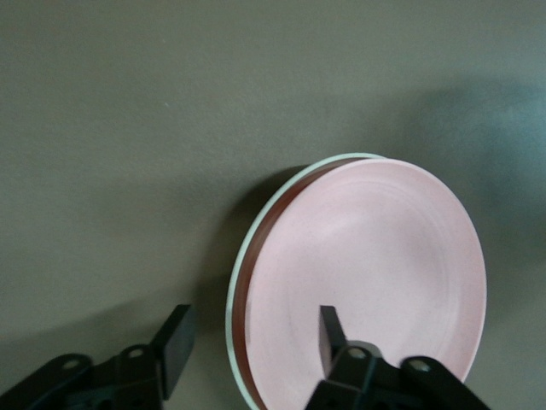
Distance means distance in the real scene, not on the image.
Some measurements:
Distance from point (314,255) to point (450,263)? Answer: 11.1 centimetres
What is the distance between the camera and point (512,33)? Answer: 34.8 centimetres
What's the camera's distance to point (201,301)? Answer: 20.3 centimetres
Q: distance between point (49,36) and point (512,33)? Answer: 41.9 centimetres
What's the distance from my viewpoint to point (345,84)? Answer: 24.8 centimetres
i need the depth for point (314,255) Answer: 21.6 centimetres
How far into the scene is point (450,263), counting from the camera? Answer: 24.8 centimetres
